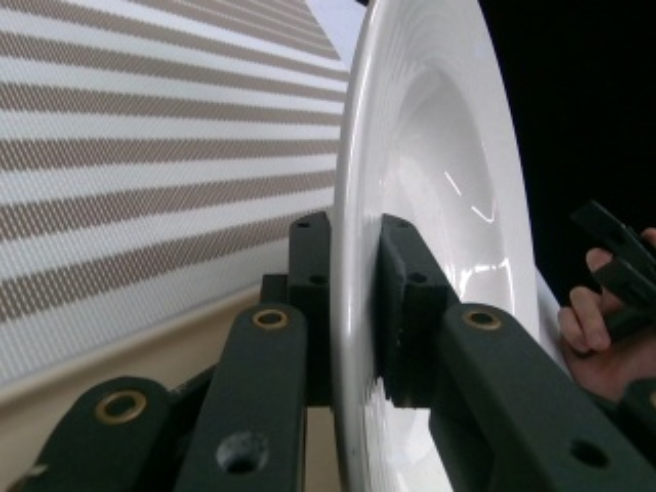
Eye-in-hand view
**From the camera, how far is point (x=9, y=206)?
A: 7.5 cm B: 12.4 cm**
B: 12.4 cm

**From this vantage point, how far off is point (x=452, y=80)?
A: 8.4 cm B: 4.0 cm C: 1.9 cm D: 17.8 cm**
D: 17.8 cm

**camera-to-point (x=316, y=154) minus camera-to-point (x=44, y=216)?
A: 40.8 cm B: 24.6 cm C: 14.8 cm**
C: 14.8 cm

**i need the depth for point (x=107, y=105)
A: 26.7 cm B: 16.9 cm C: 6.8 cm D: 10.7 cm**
B: 16.9 cm

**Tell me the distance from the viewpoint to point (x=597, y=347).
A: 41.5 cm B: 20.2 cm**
A: 41.5 cm

